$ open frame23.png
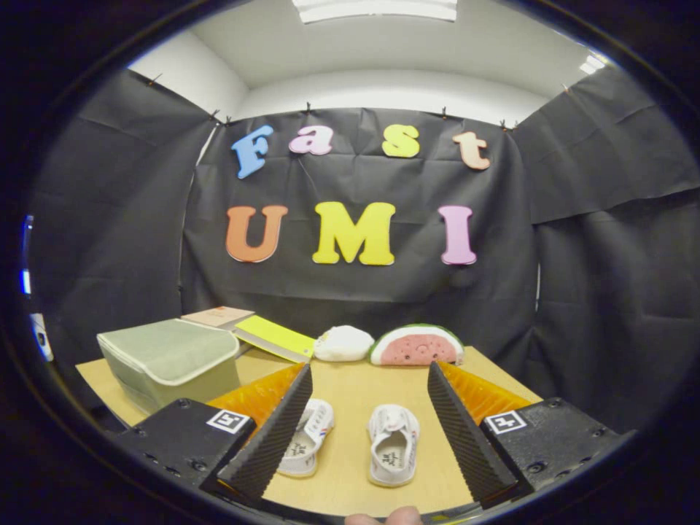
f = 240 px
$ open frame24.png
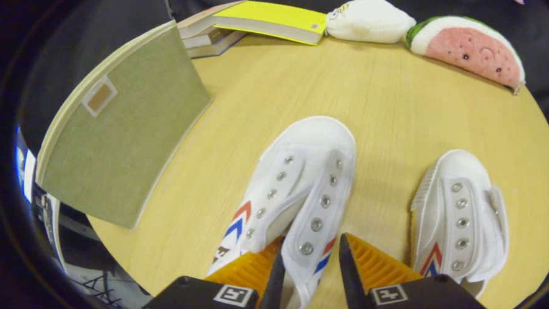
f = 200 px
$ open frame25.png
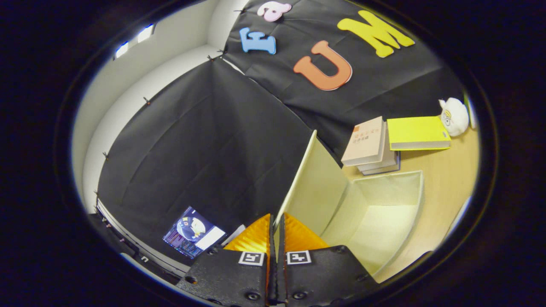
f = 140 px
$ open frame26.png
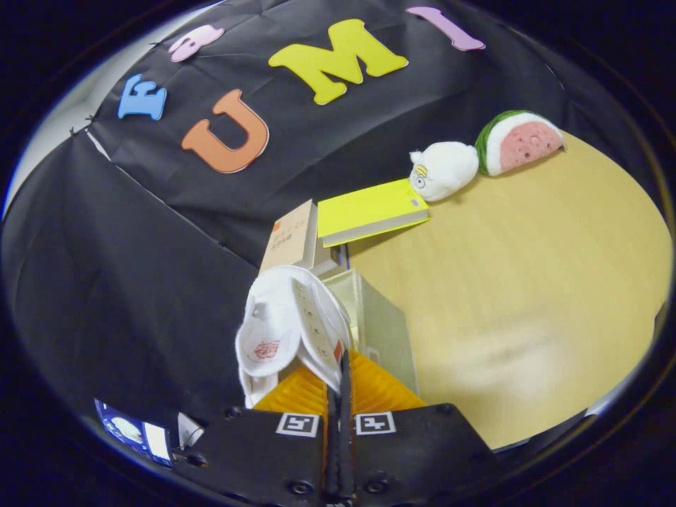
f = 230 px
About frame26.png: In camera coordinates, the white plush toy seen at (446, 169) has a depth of 44.0 cm.
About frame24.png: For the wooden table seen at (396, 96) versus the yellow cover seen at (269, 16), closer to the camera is the wooden table.
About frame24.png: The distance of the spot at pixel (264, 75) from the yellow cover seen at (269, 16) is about 19.7 cm.
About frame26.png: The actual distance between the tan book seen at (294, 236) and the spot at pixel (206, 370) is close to 70.8 cm.
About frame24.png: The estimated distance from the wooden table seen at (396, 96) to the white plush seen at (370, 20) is 21.3 cm.
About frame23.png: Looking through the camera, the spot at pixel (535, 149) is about 82.9 cm away.
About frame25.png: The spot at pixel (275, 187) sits 88.1 cm from the camera.
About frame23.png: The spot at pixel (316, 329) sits 97.7 cm from the camera.
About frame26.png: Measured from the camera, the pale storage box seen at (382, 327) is 27.6 cm away.
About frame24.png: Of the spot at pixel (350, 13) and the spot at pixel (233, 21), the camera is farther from the spot at pixel (233, 21).
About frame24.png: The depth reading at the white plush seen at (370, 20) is 27.2 cm.
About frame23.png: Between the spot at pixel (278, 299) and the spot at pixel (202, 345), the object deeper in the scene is the spot at pixel (278, 299).
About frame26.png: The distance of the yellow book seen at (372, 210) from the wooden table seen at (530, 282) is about 38.8 cm.
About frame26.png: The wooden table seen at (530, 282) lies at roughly 26.8 cm from the camera.
